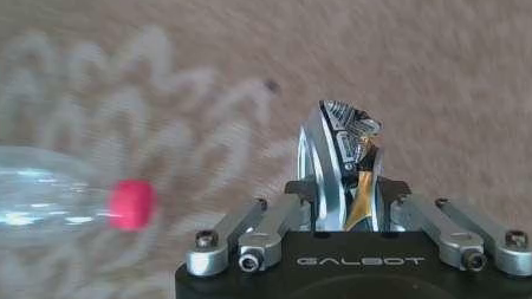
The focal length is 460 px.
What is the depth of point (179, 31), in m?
0.375
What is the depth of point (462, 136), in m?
0.342
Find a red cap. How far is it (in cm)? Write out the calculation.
Pixel: (131, 200)
Endpoints: (131, 180), (131, 229)
Size in the image = 229 − 180 = 49 px
True size ≈ 3.1 cm
Distance from the camera = focal length × true size ÷ size in the image = 460 × 3.1 ÷ 49 = 29.1 cm
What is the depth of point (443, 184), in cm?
33.2
